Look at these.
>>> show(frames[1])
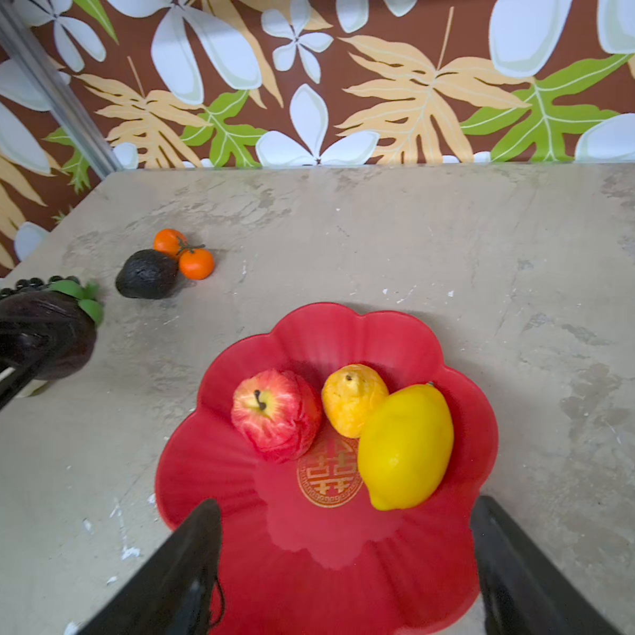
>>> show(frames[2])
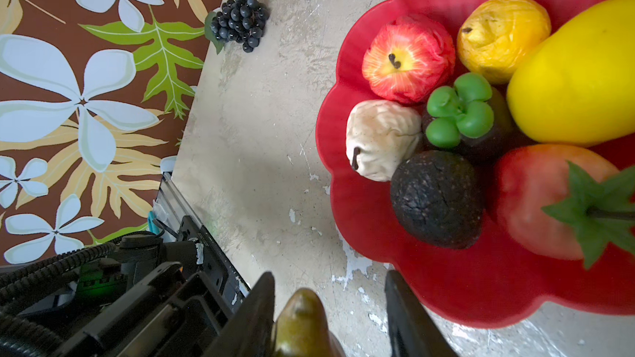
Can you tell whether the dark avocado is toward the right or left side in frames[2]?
right
